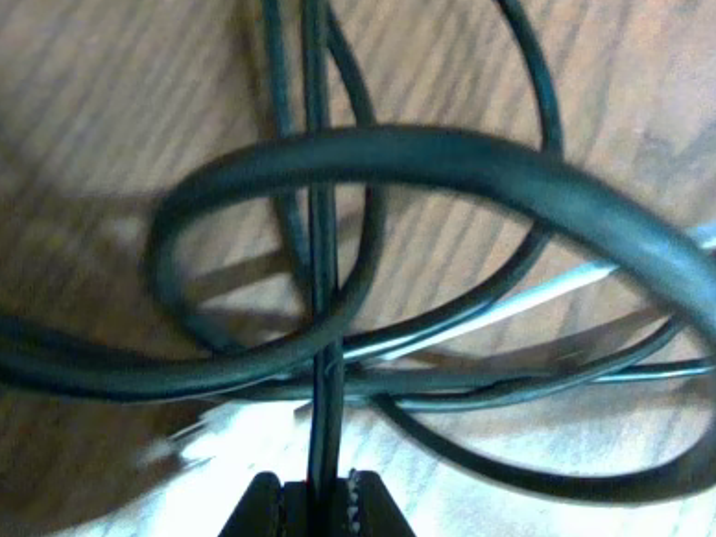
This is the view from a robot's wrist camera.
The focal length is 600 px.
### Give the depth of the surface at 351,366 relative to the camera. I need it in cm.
Maybe 13.6 cm.

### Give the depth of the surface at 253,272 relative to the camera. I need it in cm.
Maybe 12.4 cm.

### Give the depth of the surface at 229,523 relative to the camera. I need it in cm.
Maybe 7.4 cm.

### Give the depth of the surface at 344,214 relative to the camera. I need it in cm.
Maybe 13.4 cm.

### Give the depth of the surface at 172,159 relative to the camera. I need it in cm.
Maybe 11.7 cm.

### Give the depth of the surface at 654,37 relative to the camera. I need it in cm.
Maybe 18.3 cm.

